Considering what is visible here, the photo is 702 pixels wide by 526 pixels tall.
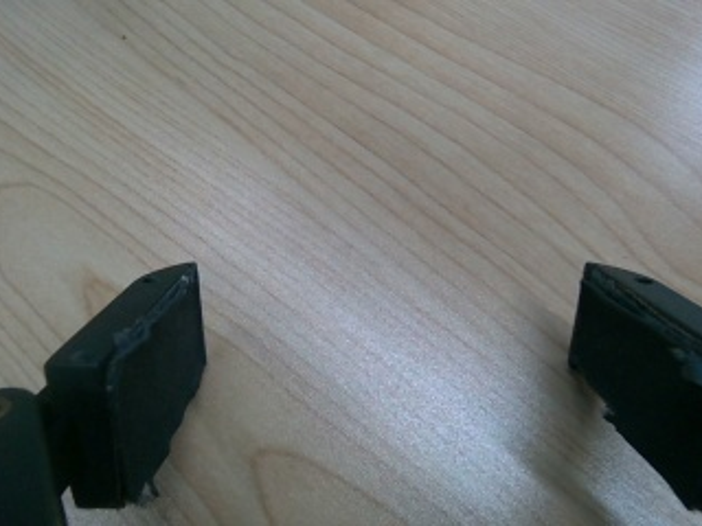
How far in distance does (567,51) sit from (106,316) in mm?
153

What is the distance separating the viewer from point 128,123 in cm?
13.6

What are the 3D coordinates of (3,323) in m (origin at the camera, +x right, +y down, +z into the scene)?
(-0.079, 0.014, 0.107)

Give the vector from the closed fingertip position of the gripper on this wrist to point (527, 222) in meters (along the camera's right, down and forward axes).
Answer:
(0.037, -0.017, 0.007)

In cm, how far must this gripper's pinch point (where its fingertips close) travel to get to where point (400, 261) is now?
0.8

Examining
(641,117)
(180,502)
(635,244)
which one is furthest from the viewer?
(641,117)

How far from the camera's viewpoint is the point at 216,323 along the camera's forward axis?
0.107 meters

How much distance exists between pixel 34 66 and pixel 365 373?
0.142 meters

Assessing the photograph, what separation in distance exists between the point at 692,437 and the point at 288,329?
0.241 ft

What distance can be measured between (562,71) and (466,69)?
0.030 metres

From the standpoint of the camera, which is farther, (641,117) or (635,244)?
(641,117)

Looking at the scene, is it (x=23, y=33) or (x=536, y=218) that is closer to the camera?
(x=536, y=218)

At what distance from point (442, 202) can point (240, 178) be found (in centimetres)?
5.3

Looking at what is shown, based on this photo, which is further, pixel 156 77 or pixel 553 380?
pixel 156 77

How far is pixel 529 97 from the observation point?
0.463 feet

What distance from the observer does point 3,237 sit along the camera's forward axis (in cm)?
11.8

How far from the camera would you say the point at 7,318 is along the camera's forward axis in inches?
4.22

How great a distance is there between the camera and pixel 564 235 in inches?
4.65

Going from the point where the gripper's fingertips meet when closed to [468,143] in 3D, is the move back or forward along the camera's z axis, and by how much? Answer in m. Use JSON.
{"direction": "forward", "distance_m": 0.020}

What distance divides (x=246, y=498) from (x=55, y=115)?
0.121 m

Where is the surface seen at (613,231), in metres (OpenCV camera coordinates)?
(0.065, -0.008, 0.119)

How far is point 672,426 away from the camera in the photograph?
0.064m

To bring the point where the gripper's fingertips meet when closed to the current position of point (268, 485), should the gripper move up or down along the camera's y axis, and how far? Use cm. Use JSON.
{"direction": "down", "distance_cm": 3.6}

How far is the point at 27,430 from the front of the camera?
5.1 cm

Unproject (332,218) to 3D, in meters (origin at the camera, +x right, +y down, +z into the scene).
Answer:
(-0.005, -0.011, 0.120)

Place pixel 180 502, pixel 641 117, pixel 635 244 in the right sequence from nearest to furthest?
pixel 180 502 < pixel 635 244 < pixel 641 117

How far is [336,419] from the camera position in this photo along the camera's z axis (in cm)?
9.7
